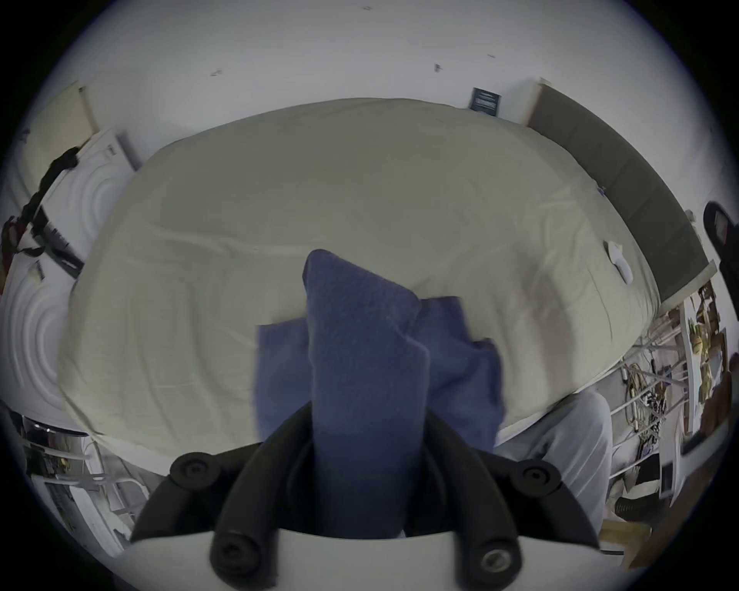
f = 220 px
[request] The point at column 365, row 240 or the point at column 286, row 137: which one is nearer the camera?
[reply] the point at column 365, row 240
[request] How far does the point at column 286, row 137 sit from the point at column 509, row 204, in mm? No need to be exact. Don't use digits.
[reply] five hundred eighty-five millimetres
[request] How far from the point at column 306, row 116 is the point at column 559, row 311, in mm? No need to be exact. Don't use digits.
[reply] eight hundred seventy-six millimetres
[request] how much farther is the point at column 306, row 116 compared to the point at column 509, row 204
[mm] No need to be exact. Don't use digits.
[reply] one hundred eighty-four millimetres
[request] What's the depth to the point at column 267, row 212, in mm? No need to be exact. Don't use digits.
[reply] three hundred twenty-five millimetres
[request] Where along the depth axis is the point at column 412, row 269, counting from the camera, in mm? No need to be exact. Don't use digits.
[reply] two hundred eighty-seven millimetres
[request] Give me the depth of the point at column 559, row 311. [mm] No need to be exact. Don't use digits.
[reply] two hundred seventy-three millimetres
